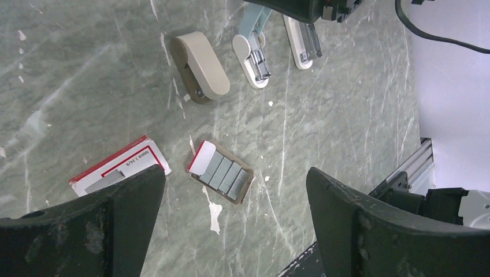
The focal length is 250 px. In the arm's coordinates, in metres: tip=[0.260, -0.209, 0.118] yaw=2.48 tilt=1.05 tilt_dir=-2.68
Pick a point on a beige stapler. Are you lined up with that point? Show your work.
Beige stapler: at (199, 67)
Spot straight below the gripper: (167, 158)
Error right in the picture ~ 0.014 m
Error up in the picture ~ 0.080 m
Picture right, in the arm's axes = (cos(yaw), sin(yaw)) = (cos(2.48), sin(2.48)) = (-0.789, 0.614)
Picture up, in the arm's axes = (-sin(yaw), cos(yaw)) = (-0.614, -0.789)
Move = error right * picture right + error up * picture up = 0.014 * (-0.789, 0.614) + 0.080 * (-0.614, -0.789) = (-0.060, -0.055) m
Goal = tip + move = (0.260, -0.209) + (-0.060, -0.055) = (0.200, -0.264) m
Length of the move = sqrt((-0.060)**2 + (-0.055)**2) = 0.081 m
Lined up (within 0.02 m)? 0.081 >= 0.02, so no
